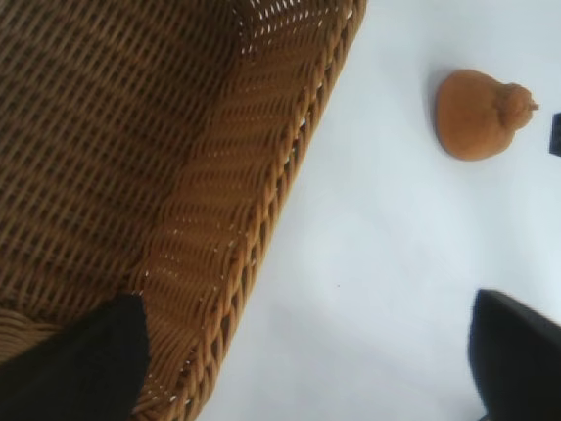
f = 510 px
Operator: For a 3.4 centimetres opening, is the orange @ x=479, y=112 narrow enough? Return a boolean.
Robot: false
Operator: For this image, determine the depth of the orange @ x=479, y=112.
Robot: 17.3 inches
